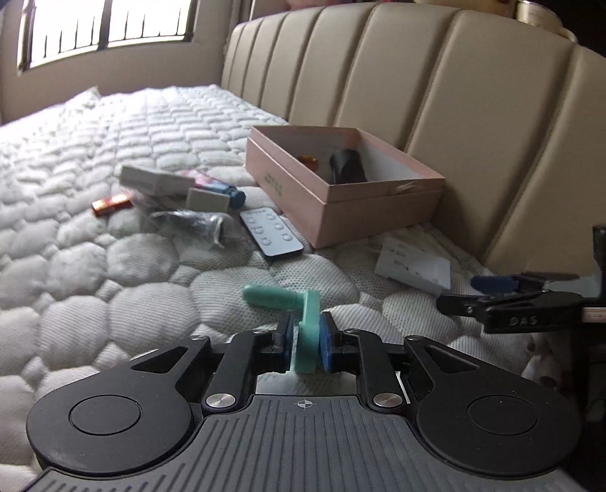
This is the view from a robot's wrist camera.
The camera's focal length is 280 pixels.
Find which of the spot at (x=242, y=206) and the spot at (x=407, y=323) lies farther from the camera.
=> spot at (x=242, y=206)
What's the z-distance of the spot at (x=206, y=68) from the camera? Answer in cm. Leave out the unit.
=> 174.1
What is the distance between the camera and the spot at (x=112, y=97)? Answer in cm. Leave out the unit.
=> 88.1
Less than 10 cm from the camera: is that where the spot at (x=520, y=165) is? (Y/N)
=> N
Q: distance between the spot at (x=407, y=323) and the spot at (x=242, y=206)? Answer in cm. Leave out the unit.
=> 22.1
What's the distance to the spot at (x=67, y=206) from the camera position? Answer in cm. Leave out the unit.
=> 26.7
